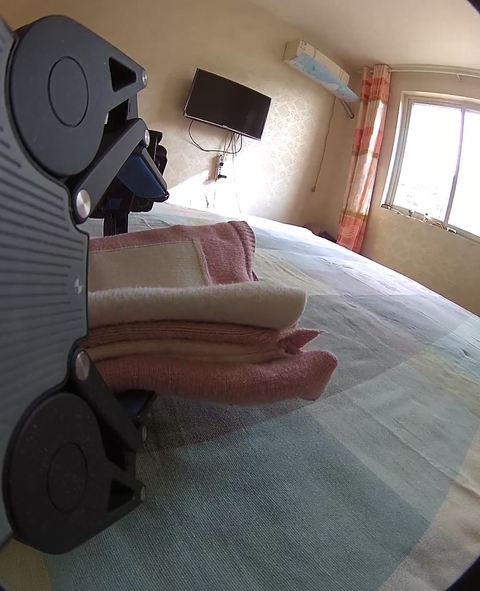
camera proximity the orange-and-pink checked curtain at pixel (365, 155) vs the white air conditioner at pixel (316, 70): the white air conditioner
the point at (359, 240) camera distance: 2.61 meters
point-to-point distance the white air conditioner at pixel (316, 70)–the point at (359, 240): 1.81 meters
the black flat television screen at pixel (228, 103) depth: 1.86 meters
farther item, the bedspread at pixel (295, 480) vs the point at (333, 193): the point at (333, 193)
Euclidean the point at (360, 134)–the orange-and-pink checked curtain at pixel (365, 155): 0.31 meters
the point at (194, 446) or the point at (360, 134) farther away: the point at (360, 134)
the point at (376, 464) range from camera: 0.17 meters
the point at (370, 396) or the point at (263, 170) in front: the point at (370, 396)
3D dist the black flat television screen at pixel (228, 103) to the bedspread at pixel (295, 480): 2.34 meters
